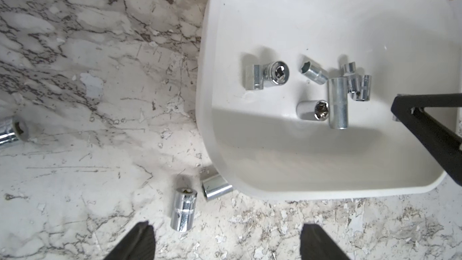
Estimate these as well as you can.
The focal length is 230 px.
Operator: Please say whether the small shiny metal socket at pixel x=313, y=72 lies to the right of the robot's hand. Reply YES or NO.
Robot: YES
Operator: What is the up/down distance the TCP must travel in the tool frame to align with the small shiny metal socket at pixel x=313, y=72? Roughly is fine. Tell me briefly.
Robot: 0.02 m up in the wrist view.
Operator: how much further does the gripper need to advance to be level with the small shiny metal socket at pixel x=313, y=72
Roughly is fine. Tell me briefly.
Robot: Roughly 0.14 m.
